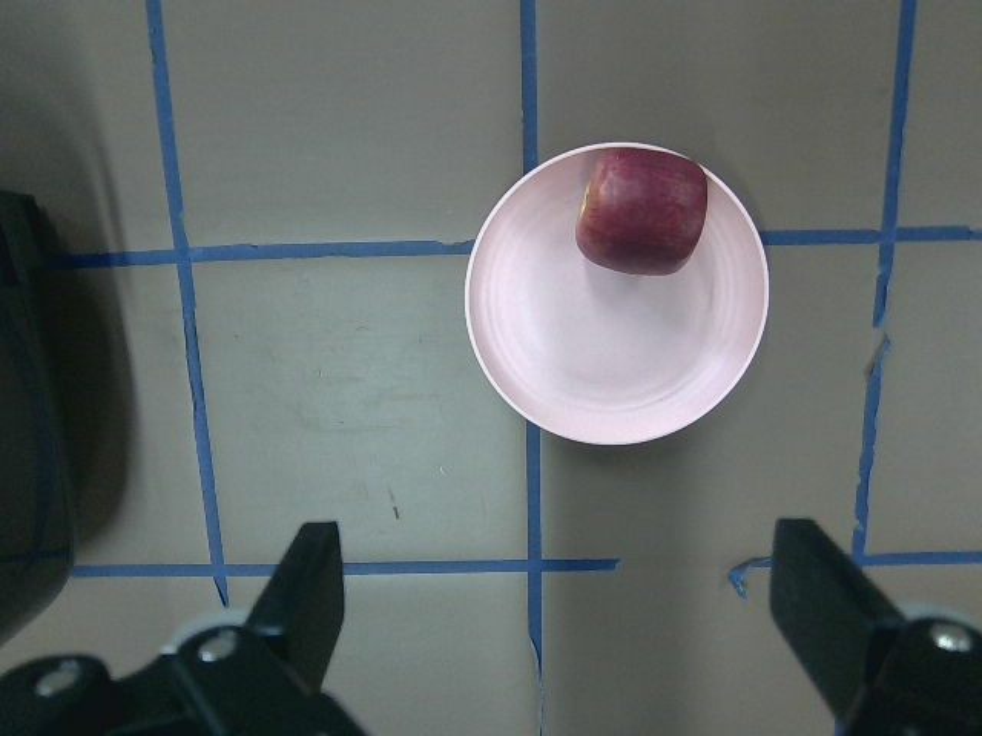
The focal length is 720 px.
[request] Viewing the camera frame correctly, on which side of the gripper is the apple, left or right?
[reply] right
[request] Would at least one of these be false in the camera view: 'the apple is left of the gripper', 'the gripper is right of the apple'?
[reply] yes
